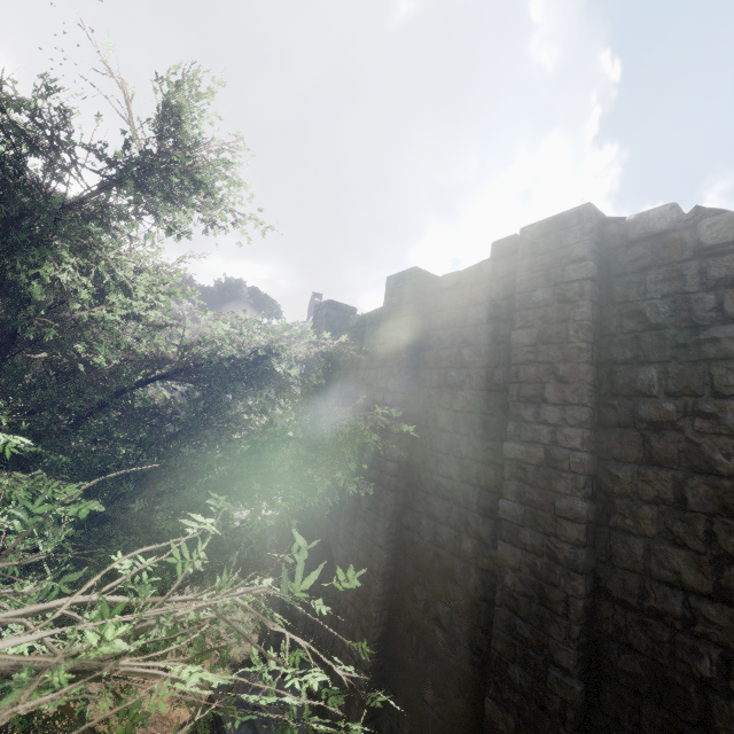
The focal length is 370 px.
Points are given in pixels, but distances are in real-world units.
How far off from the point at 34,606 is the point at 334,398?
11765 millimetres

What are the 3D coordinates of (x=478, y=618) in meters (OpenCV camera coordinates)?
(2.01, 4.54, 6.61)

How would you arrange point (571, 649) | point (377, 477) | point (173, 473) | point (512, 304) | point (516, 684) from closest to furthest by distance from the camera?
point (173, 473) → point (571, 649) → point (516, 684) → point (512, 304) → point (377, 477)

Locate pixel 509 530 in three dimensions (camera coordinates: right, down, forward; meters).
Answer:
(2.35, 2.69, 6.03)

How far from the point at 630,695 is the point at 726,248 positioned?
19.3 ft

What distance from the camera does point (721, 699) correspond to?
13.3 feet

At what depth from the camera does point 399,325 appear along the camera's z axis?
378 inches

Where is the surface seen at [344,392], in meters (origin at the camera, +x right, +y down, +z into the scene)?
(-0.74, 0.85, 12.15)

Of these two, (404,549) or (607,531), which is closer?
(607,531)

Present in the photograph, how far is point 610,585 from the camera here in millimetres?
5094

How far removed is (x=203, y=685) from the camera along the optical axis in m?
1.04

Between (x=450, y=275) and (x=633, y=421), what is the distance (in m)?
5.01

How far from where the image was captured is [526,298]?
6.59 m

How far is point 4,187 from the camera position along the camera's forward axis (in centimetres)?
279

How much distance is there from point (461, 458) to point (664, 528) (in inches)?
136

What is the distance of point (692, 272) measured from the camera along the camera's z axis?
197 inches

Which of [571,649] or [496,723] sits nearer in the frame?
[571,649]

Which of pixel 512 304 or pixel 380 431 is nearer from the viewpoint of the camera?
pixel 512 304

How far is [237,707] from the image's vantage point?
9.79 meters

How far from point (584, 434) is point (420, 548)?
4.50m

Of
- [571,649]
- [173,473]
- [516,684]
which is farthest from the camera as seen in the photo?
[516,684]

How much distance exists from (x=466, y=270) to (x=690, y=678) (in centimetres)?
741

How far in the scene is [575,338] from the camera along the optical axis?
18.9 ft
